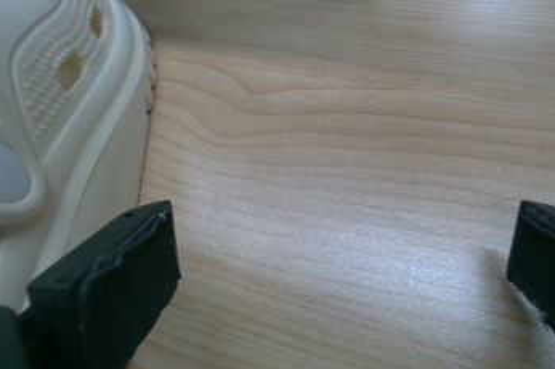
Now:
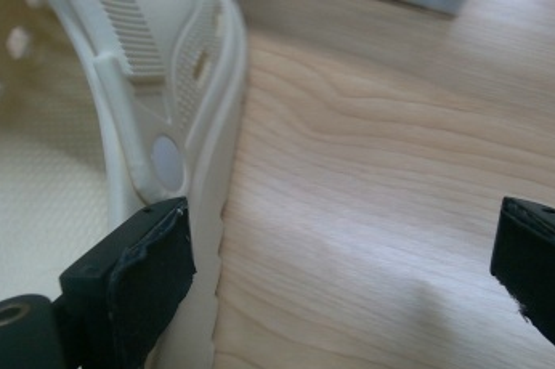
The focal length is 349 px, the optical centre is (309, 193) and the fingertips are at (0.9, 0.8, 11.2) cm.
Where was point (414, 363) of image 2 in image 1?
out of view
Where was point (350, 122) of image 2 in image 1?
[260, 121]
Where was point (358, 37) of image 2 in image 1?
[271, 30]
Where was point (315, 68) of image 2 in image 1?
[223, 69]
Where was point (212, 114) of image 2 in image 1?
[94, 123]
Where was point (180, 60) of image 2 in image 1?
[28, 60]
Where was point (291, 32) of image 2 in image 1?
[199, 37]
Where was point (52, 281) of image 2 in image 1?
out of view
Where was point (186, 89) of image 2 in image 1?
[44, 92]
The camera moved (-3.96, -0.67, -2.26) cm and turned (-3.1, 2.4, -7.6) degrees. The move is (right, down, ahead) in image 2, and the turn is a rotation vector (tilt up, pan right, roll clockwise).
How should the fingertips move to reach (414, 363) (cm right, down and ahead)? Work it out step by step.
Match in image 1: out of view, so can't triangulate
Estimated depth ≈ 12.2 cm
Right of the camera = (x - centre x) × depth / focal length = (414 - 309) × 12.2 / 349 = 3.7 cm
Down from the camera = (y - centre y) × depth / focal length = (363 - 193) × 12.2 / 349 = 5.9 cm
From the fingertips = (right, down, depth) - fingertips = (3.7, 5.9, 12.2) - (0.9, 0.8, 11.2) = (2.8, 5.1, 1.0) cm
Between the fingers? no
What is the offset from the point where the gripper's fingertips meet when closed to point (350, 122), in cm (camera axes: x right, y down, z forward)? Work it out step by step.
Match in image 1: (260, 121)
Lens distortion: small
With the camera's turn undone = (260, 121) rotated by (3.1, -2.4, 7.6) degrees = (256, 94)
Disparity in x = 256 - 350 = -94 px
Pixels from centre = 256 - 309 = -53 px
Depth = (focal length × move right - pixels from centre × move ahead) / disparity = (349 × (-3.96) - (-53) × (-2.26)) / (-94) = (-1382.04 - 119.78) / (-94) = -1501.82 / (-94) = 16.0 cm
Right of the camera = (x - centre x) × depth / focal length = (350 - 309) × 16.0 / 349 = 1.9 cm
Down from the camera = (y - centre y) × depth / focal length = (122 - 193) × 16.0 / 349 = -3.3 cm
From the fingertips = (right, down, depth) - fingertips = (1.9, -3.3, 16.0) - (0.9, 0.8, 11.2) = (1.0, -4.1, 4.8) cm
Between the fingers? no
